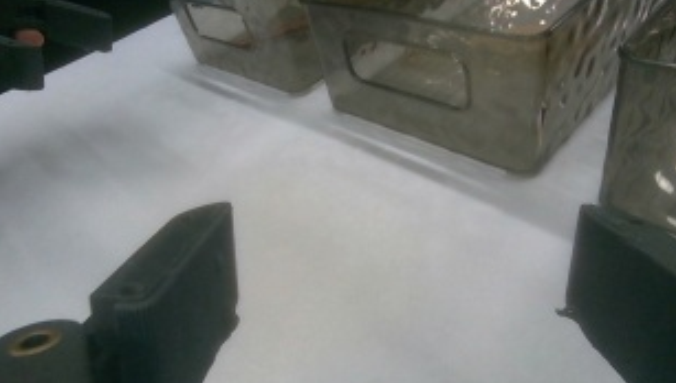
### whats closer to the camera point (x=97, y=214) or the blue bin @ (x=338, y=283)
blue bin not found

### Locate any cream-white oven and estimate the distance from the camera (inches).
not in the image

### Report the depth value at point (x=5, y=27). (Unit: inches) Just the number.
11.9

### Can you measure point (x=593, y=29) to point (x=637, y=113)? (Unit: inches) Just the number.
2.6

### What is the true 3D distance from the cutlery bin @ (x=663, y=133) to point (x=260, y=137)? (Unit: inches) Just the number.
9.1

